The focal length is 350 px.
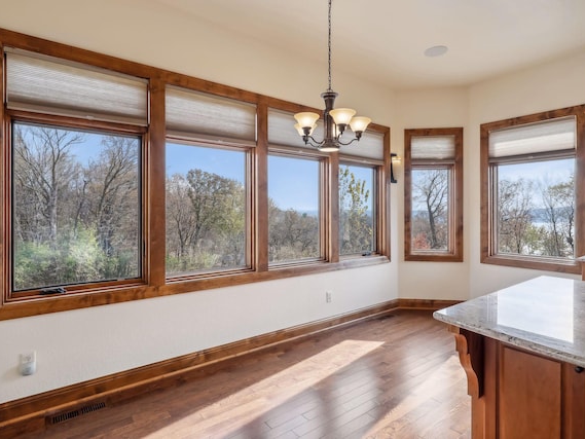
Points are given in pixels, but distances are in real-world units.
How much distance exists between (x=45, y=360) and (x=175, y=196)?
152 centimetres

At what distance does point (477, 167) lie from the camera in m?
4.73

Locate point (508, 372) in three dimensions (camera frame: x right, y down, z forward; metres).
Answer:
(0.94, 0.67, 1.53)

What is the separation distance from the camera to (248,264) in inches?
139

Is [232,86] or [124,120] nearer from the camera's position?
[124,120]

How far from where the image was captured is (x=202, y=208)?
3.24 m

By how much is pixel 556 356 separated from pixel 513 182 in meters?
4.02

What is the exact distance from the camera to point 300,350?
3.52m

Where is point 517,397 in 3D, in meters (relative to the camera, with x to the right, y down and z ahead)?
(0.96, 0.76, 1.50)

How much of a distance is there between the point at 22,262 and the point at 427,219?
4.62m

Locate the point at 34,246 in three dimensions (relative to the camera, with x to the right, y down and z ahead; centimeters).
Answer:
(-183, 19, 242)

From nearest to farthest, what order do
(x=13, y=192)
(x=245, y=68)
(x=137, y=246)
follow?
(x=13, y=192) < (x=137, y=246) < (x=245, y=68)

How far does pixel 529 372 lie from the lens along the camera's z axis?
1.46m

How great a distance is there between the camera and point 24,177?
2.39m

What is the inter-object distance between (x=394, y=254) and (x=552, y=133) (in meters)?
2.34

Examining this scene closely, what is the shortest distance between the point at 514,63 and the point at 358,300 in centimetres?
337

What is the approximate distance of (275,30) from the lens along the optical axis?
3.27 m

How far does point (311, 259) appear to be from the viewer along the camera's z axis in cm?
408

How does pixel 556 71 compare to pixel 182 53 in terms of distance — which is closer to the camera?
pixel 182 53

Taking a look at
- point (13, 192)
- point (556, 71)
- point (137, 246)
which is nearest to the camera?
point (13, 192)

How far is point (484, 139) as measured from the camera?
4.65 metres

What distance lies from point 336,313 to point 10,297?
10.3 ft
